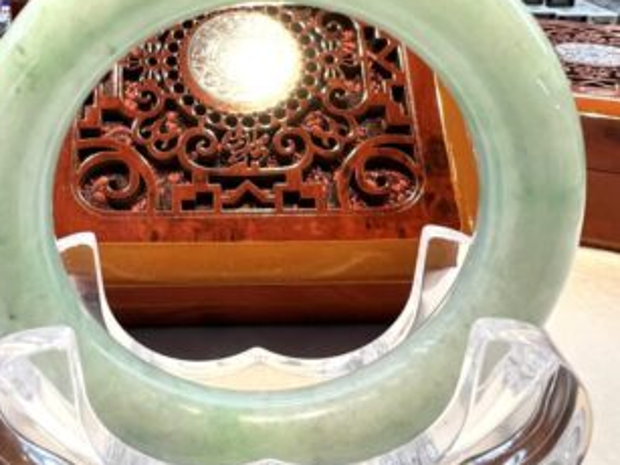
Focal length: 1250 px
The actual distance between the wooden box at x=247, y=178 and the carved wooden lattice panel at x=251, y=148 is close to 0.7 cm.
